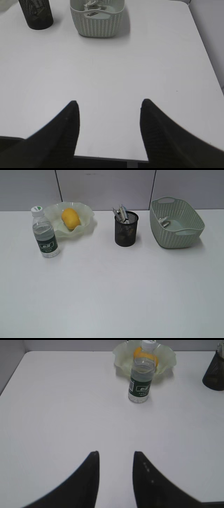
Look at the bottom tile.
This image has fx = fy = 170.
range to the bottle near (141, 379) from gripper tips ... 347 mm.
